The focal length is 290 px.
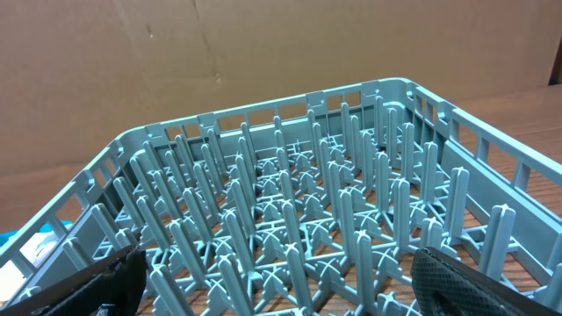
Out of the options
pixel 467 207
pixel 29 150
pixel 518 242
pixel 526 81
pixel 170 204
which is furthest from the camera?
pixel 29 150

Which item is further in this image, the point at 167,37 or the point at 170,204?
the point at 167,37

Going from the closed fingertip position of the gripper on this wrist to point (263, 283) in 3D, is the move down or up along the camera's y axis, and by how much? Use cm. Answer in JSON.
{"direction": "down", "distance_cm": 9.1}

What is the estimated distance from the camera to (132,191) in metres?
0.46

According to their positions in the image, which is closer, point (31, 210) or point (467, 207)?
point (467, 207)

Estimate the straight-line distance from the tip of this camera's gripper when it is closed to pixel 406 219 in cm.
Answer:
21.7

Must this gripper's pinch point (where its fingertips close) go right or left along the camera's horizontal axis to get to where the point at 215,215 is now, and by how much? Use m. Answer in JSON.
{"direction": "left", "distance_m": 0.084}

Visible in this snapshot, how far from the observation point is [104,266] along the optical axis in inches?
2.95

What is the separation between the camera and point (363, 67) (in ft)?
1.83

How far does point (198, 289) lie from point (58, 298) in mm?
268

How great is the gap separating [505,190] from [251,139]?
34.9 cm

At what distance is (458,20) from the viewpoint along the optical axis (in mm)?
514

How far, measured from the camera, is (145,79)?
1.892 feet

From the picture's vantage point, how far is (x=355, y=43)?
53.7cm

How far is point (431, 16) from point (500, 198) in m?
0.39

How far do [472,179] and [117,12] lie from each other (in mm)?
621

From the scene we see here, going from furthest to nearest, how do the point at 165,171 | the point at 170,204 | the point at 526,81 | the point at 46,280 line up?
the point at 526,81 → the point at 165,171 → the point at 170,204 → the point at 46,280

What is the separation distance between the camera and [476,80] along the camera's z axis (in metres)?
0.57

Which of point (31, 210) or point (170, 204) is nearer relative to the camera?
point (170, 204)

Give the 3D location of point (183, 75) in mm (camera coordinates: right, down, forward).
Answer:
(-192, -164, 571)

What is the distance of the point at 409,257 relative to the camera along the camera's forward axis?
0.922 ft

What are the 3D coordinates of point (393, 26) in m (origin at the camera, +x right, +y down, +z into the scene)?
(0.212, -0.240, 0.521)

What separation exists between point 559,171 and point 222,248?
311 mm

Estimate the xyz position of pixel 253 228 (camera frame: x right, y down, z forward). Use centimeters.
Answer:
(-3.0, 8.5, 33.5)

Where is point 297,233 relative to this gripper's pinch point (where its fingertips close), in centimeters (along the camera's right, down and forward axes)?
(1.9, 4.2, 18.8)

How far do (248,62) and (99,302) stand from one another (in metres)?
0.53

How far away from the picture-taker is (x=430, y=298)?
0.09m
